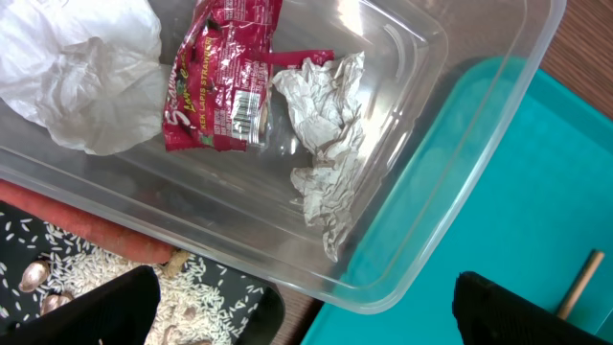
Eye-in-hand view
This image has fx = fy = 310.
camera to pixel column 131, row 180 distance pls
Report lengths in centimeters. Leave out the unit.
21
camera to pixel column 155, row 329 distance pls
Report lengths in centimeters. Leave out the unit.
24
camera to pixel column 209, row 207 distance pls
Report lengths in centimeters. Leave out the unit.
23
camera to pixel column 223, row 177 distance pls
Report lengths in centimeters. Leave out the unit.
23
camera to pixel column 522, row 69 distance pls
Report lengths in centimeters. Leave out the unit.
14
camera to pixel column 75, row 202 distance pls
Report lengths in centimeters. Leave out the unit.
13
